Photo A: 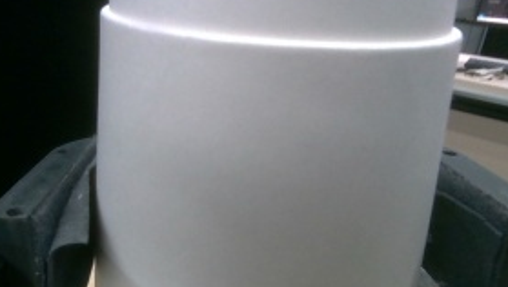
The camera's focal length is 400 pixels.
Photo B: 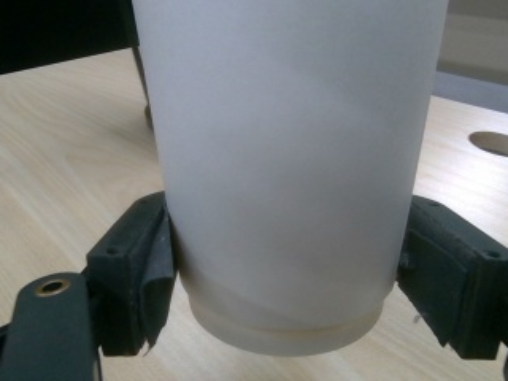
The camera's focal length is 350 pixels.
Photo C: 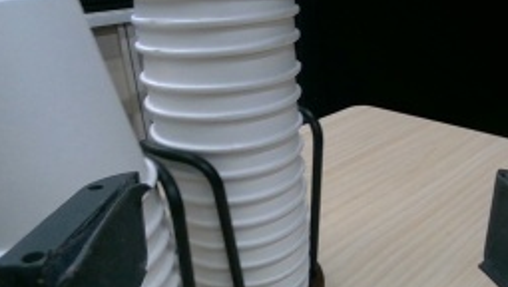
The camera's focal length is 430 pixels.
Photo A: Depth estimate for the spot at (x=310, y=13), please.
5.1 cm.
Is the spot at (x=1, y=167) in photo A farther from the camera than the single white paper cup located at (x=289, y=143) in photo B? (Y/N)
Y.
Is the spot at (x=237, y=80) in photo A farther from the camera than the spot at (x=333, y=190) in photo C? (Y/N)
N.
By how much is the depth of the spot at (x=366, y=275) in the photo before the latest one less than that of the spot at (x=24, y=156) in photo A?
99.0 cm.
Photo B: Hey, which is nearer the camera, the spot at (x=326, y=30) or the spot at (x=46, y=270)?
The spot at (x=326, y=30).
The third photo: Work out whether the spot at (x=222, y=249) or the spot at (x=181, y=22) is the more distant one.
The spot at (x=222, y=249).
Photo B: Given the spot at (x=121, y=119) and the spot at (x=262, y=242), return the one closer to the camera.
The spot at (x=262, y=242).
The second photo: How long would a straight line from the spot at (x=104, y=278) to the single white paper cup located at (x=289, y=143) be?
4.1 cm.
